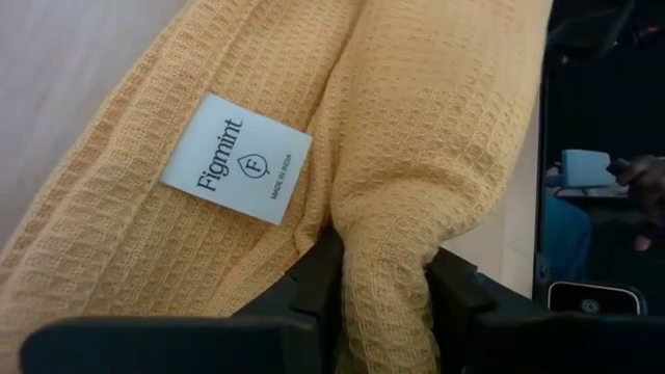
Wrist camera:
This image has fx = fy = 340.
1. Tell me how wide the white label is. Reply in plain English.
From the image, the width of the white label is estimated at 4 centimeters.
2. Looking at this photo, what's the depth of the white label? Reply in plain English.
The white label is at a depth of 10 centimeters.
